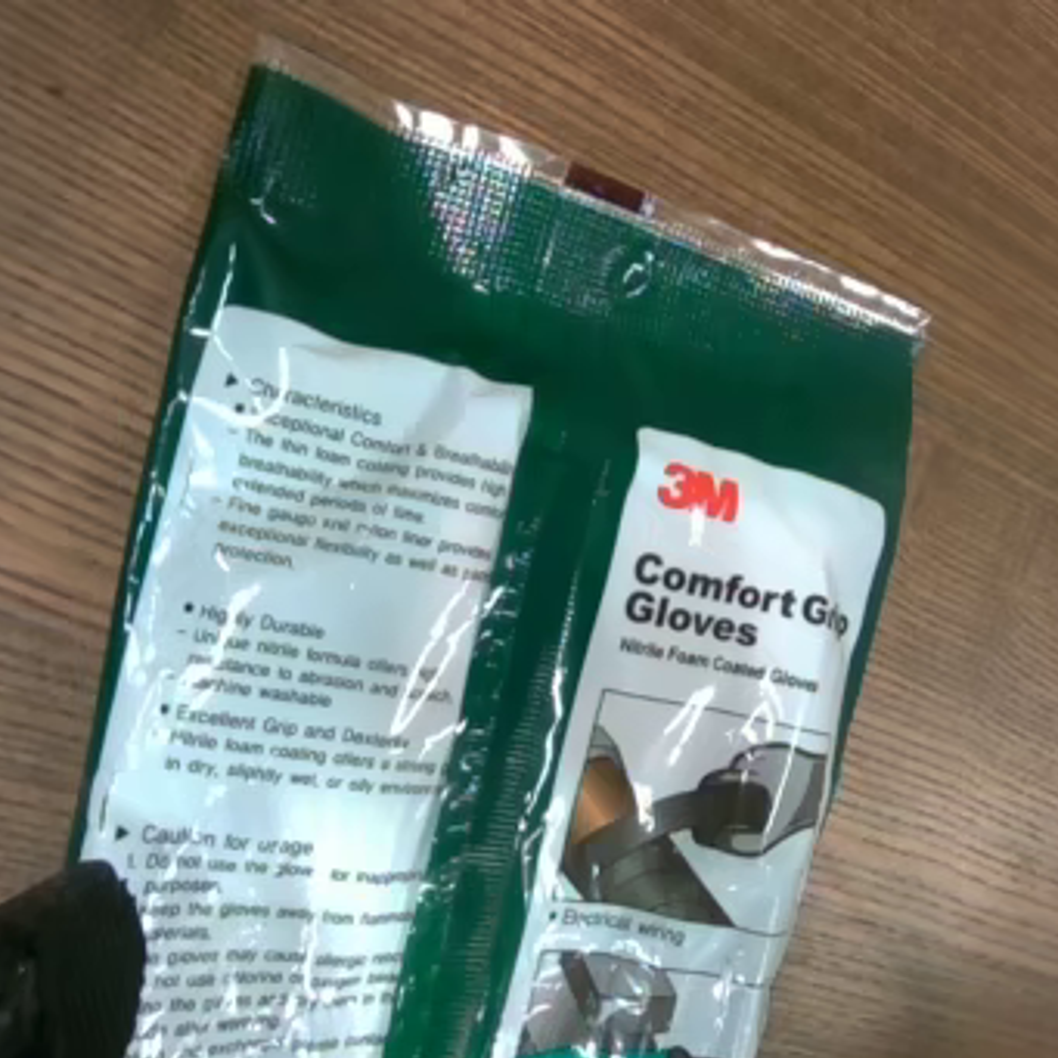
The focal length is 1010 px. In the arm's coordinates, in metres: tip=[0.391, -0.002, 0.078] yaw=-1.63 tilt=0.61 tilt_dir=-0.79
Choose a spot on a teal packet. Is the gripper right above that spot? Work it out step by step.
Teal packet: pixel (522, 482)
Where the gripper would land: (457, 754)
Gap right in the image ≈ 0.011 m
Gap up in the image ≈ 0.046 m
Image right, in the arm's axes = (cos(yaw), sin(yaw)) = (cos(-1.63), sin(-1.63)) = (-0.059, -0.998)
Image up, in the arm's axes = (-sin(yaw), cos(yaw)) = (0.998, -0.059)
Move = gap right × image right + gap up × image up = 0.011 × (-0.059, -0.998) + 0.046 × (0.998, -0.059) = (0.045, -0.014) m
Target = tip + move = (0.391, -0.002) + (0.045, -0.014) = (0.436, -0.016) m
Distance to move = √(0.045² + (-0.014)²) = 0.047 m
Lined up (within 0.02 m)? 0.047 ≥ 0.02, so no
